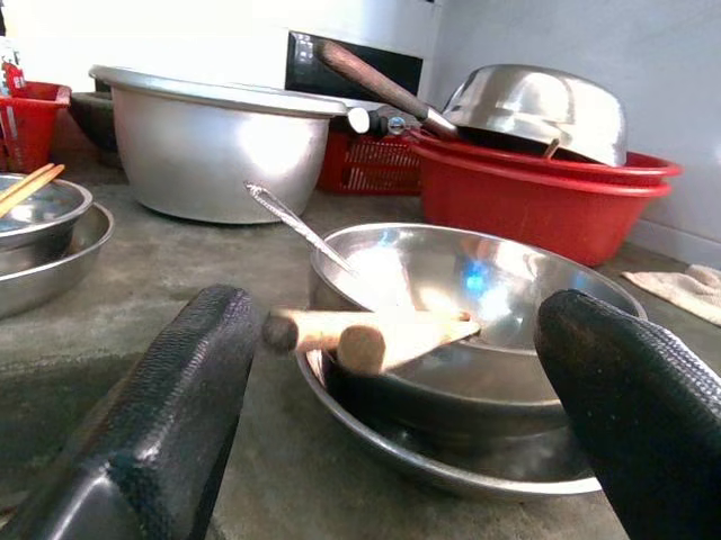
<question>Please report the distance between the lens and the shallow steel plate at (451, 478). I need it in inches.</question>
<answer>5.7 inches.</answer>
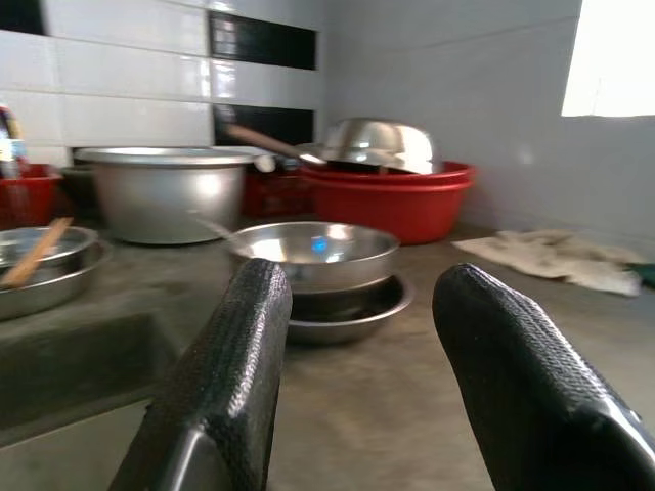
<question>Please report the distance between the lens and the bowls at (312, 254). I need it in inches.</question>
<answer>16.1 inches.</answer>
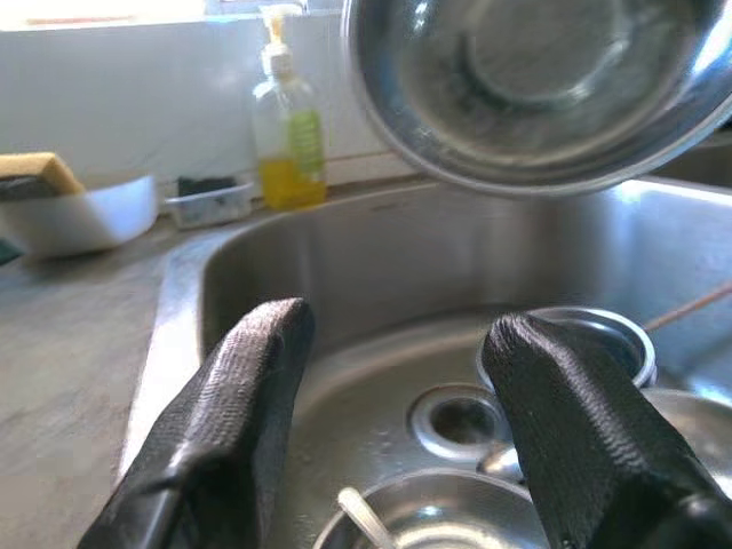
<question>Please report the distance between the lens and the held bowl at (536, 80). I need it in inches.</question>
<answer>8.4 inches.</answer>
